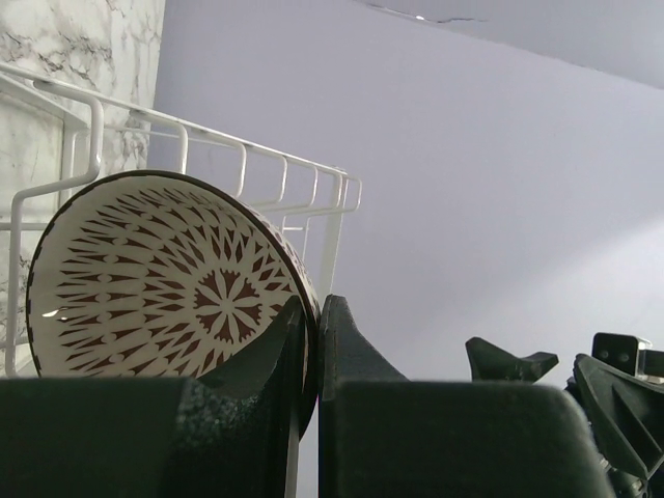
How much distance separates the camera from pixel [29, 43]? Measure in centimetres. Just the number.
21.3
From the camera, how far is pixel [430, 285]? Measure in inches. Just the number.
25.4
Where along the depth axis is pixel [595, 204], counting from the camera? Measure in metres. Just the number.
0.693
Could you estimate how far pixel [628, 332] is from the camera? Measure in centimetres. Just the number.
72.0
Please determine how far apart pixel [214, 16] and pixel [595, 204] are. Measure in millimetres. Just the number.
672
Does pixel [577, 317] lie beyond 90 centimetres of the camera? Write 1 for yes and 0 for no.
0
